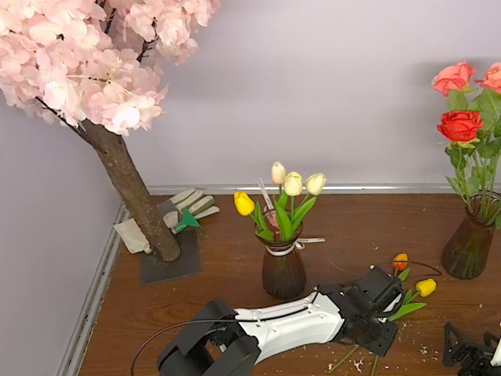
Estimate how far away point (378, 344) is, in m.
0.806
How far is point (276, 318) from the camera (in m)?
0.564
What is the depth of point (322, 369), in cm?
90.3
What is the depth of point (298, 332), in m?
0.581
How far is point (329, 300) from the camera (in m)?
0.661
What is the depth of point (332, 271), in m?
1.071
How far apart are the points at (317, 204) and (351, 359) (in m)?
0.336
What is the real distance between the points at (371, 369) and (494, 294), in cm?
35.8
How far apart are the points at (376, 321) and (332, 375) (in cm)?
18.5
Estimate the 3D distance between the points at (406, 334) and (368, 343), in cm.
17.8
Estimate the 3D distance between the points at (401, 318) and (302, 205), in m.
0.348
